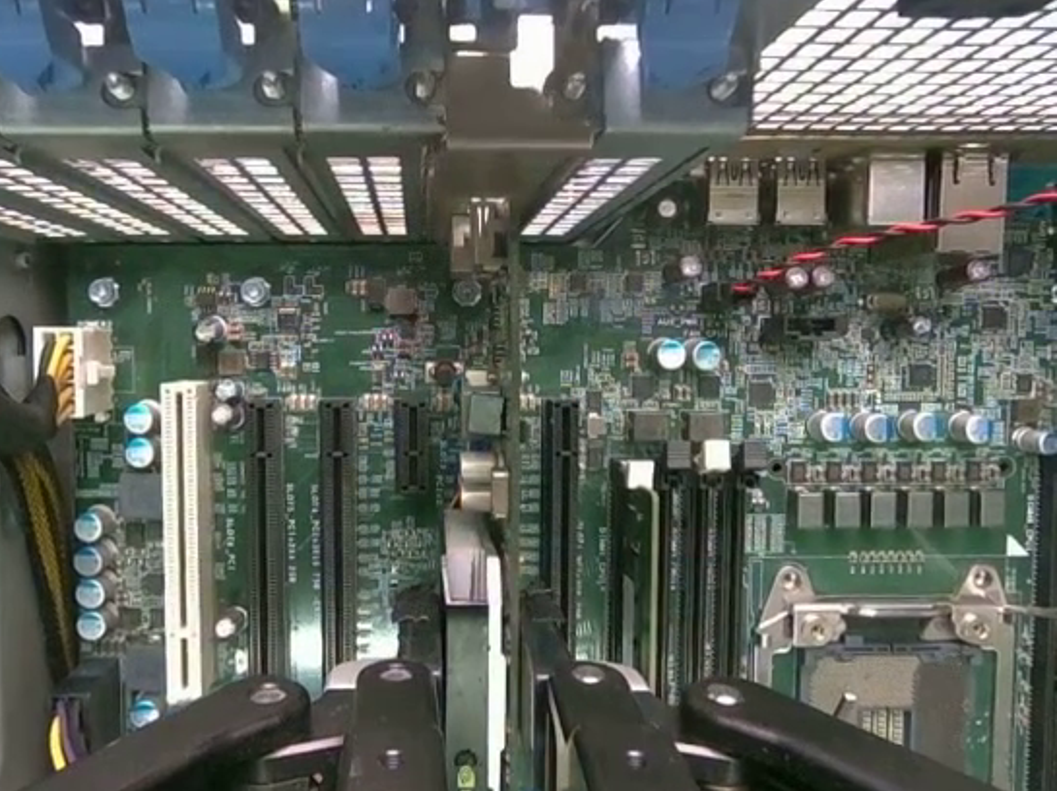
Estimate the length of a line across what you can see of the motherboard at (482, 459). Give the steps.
Real size ≈ 27.7 cm
Opposite edges: (77, 429), (1038, 501)
Apparent size = √((1038 − 77)² + (501 − 429)²) = 964 px
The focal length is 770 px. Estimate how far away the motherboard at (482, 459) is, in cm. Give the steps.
Distance from the camera = focal length × real size ÷ apparent size = 770 × 27.7 ÷ 964 = 22.1 cm
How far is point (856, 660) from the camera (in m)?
0.22
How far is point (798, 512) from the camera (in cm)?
21.2
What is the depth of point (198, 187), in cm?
13.9
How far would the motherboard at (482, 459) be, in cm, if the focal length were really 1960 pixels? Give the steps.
Distance from the camera = focal length × real size ÷ apparent size = 1960 × 27.7 ÷ 964 = 56.3 cm
